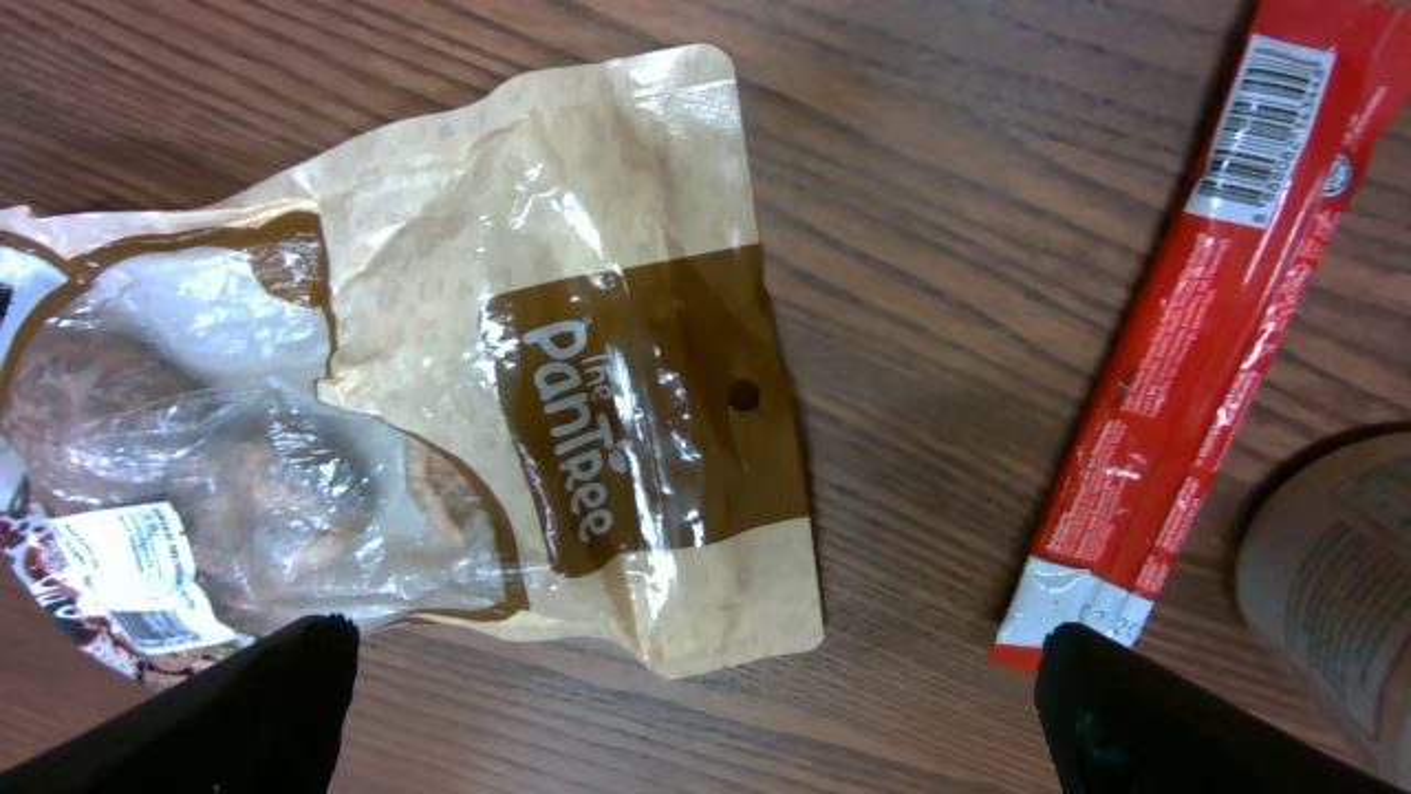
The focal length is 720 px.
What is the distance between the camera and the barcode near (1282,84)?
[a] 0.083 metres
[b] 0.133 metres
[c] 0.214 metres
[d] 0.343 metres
[b]
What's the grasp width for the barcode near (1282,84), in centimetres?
1.6 centimetres.
